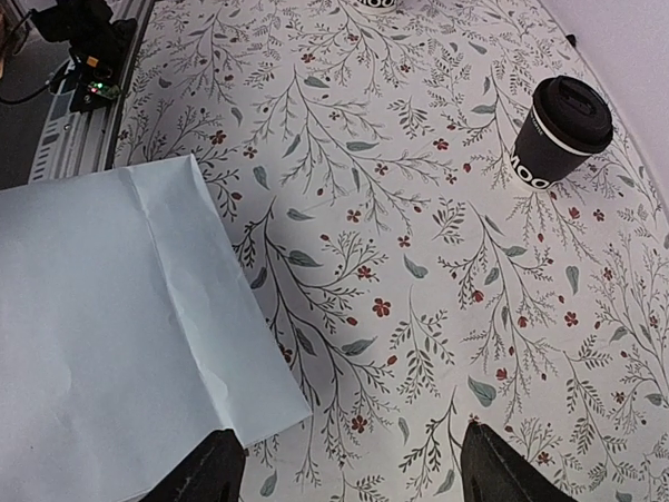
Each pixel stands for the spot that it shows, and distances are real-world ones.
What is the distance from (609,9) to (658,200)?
0.33m

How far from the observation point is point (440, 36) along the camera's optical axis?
47.6 centimetres

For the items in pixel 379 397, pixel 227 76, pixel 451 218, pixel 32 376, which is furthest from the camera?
pixel 227 76

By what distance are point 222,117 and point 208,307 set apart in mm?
259

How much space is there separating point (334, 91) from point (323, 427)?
363 mm

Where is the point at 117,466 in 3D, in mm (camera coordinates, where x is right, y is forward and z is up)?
(-138, 186, -136)

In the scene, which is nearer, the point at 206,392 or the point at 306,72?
the point at 206,392

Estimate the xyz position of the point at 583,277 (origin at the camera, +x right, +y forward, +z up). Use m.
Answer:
(0.269, 0.348, -0.028)

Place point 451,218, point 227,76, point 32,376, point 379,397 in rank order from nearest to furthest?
point 32,376 < point 379,397 < point 451,218 < point 227,76

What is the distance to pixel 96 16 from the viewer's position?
0.35 meters

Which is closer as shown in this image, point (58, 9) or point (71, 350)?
point (71, 350)

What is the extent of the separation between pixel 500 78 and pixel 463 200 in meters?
0.22

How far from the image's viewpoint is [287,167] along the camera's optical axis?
1.263 feet

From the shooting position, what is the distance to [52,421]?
0.570 feet

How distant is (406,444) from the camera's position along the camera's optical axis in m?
0.29

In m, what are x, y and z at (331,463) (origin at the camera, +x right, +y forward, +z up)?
(-0.004, 0.284, -0.178)

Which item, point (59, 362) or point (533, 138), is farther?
point (533, 138)

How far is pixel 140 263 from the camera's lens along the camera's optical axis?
0.23 m

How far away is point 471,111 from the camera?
422 mm

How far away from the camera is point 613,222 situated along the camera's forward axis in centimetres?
37.4

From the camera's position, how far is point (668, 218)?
38.2cm

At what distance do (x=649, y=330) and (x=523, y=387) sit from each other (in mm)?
191

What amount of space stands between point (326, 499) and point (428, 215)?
28.1 centimetres
